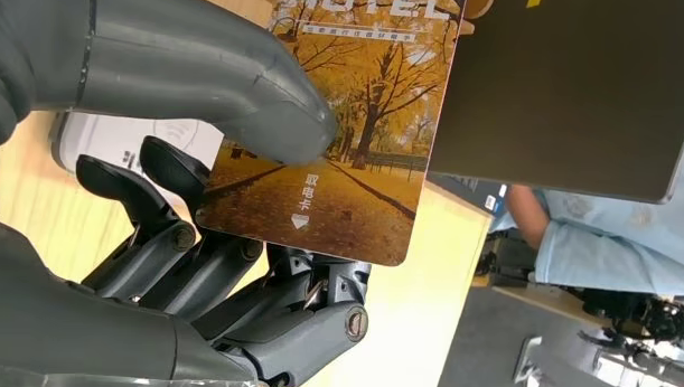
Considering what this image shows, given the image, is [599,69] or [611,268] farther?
[611,268]

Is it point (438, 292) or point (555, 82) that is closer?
point (555, 82)

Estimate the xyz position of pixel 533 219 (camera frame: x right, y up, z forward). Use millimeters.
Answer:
(360, -51, 920)

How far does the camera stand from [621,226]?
80.1cm

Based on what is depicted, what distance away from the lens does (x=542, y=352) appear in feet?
9.792

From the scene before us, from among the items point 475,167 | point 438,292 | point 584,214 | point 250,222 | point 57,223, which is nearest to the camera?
point 250,222

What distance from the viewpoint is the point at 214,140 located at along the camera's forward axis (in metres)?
0.297

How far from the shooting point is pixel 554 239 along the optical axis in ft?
2.870

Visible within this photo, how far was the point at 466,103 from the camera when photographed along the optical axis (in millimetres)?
420

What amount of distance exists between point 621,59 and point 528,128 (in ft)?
0.230

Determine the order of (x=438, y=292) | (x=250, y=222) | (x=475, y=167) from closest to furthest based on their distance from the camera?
(x=250, y=222) < (x=475, y=167) < (x=438, y=292)

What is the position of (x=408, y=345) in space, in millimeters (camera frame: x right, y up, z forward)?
(78, -182, 571)

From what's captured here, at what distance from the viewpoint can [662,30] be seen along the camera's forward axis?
293 mm

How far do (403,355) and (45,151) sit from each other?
450 mm

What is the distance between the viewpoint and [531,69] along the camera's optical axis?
1.212ft

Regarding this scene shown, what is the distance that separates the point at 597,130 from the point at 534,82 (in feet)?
0.238

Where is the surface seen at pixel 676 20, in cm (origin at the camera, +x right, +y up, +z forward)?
(19.3, 9.9, 28.8)

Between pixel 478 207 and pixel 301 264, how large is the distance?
1.642 ft

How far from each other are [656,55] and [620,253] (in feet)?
2.006

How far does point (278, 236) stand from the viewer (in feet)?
0.440

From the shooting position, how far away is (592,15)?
0.340 m

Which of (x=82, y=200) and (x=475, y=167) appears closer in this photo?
(x=82, y=200)

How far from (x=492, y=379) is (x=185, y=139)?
9.028 feet
